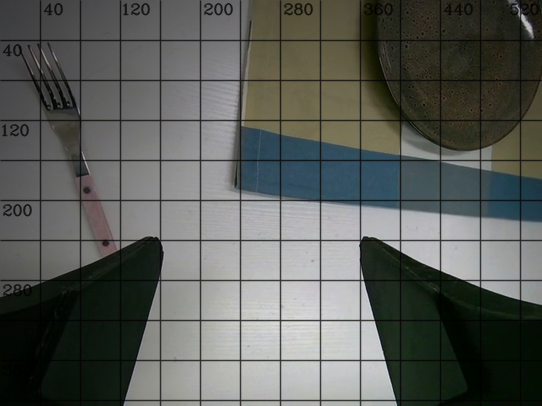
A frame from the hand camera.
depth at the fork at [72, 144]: 27cm
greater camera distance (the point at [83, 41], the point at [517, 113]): the point at [517, 113]
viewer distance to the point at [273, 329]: 34cm
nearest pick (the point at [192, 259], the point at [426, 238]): the point at [192, 259]
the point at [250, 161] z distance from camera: 31cm
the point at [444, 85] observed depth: 37cm
